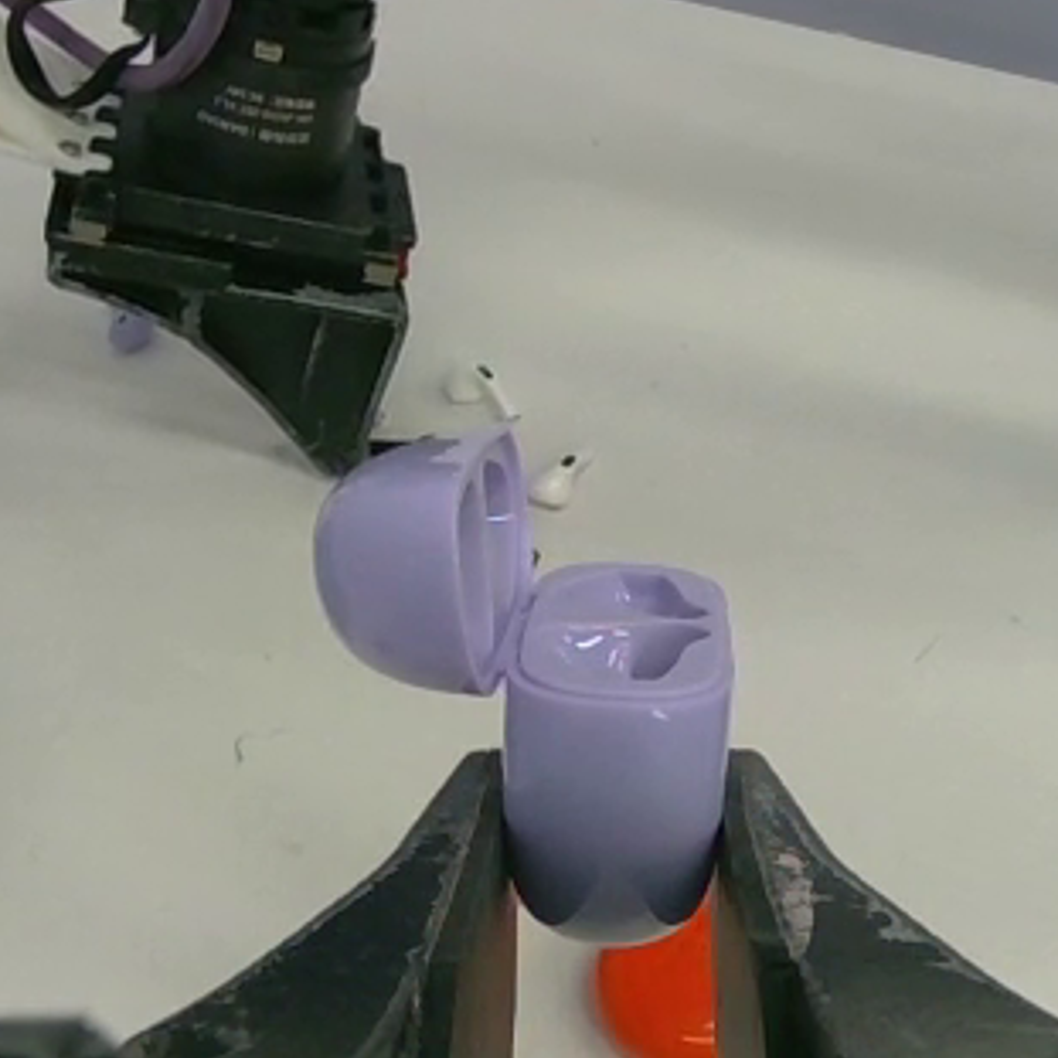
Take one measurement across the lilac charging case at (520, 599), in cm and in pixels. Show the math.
Physical span: about 4.8 cm
Opposite edges: (415, 446), (710, 875)
Apparent span = sqrt((710 - 415)^2 + (875 - 446)^2) = 521 px
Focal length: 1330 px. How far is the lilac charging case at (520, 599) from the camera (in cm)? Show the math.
Depth = focal length * physical span / apparent span = 1330 * 4.8 / 521 = 12.3 cm
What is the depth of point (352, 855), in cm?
36.2
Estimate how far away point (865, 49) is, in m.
0.676
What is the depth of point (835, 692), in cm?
40.6
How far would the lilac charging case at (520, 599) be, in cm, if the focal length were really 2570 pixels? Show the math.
Depth = focal length * physical span / apparent span = 2570 * 4.8 / 521 = 23.7 cm
